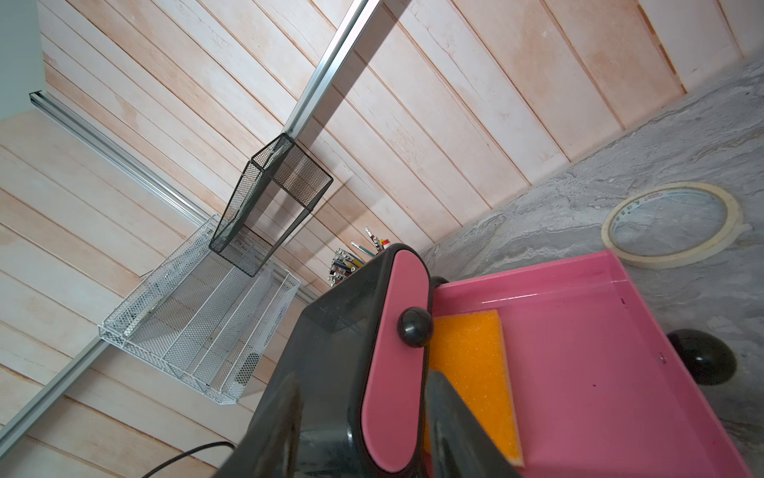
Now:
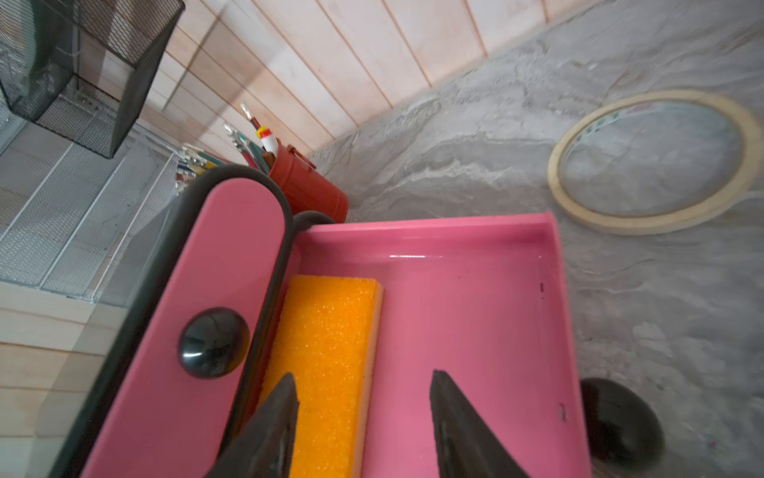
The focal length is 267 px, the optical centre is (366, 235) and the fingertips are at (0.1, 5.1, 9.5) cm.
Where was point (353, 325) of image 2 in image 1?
[488, 338]
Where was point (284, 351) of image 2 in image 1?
[438, 364]
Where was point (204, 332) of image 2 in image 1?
[413, 316]
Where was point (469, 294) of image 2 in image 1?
[570, 312]
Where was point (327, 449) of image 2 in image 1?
[492, 417]
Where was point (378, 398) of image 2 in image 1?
[519, 392]
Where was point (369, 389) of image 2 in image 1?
[510, 382]
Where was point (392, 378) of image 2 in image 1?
[527, 376]
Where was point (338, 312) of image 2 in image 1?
[474, 333]
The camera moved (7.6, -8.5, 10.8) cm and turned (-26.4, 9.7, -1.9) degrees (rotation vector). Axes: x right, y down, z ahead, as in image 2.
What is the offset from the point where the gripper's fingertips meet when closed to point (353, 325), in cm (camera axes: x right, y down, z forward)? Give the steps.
In image 1: (488, 338)
Lens distortion: small
With the camera's turn undone = (488, 338) rotated by (26.4, -9.7, 1.9) degrees = (429, 211)
Parallax in y = 211 - 325 = -114 px
Pixels from centre = 211 - 235 = -24 px
Depth = (focal length × move down - pixels from centre × move ahead) / parallax = (267 × (-8.5) - (-24) × 10.8) / (-114) = (-2269.5 - (-259.2)) / (-114) = -2010.3 / (-114) = 17.6 cm
Right of the camera ≈ -0.9 cm
Down from the camera ≈ 5.5 cm
From the fingertips = (right, down, depth) - fingertips = (-0.9, 5.5, 17.6) - (0.1, 5.1, 9.5) = (-1.0, 0.4, 8.1) cm
If I closed now, would that point be between the fingertips? no
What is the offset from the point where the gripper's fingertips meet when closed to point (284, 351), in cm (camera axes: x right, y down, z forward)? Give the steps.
In image 1: (438, 364)
Lens distortion: small
With the camera's turn undone = (438, 364) rotated by (26.4, -9.7, 1.9) degrees = (384, 232)
Parallax in y = 232 - 351 = -119 px
Pixels from centre = 232 - 235 = -3 px
Depth = (focal length × move down - pixels from centre × move ahead) / parallax = (267 × (-8.5) - (-3) × 10.8) / (-119) = (-2269.5 - (-32.4)) / (-119) = -2237.1 / (-119) = 18.8 cm
Right of the camera ≈ -5.8 cm
Down from the camera ≈ 7.6 cm
From the fingertips = (right, down, depth) - fingertips = (-5.8, 7.6, 18.8) - (0.1, 5.1, 9.5) = (-5.9, 2.5, 9.3) cm
If I closed now, would that point be between the fingertips? no
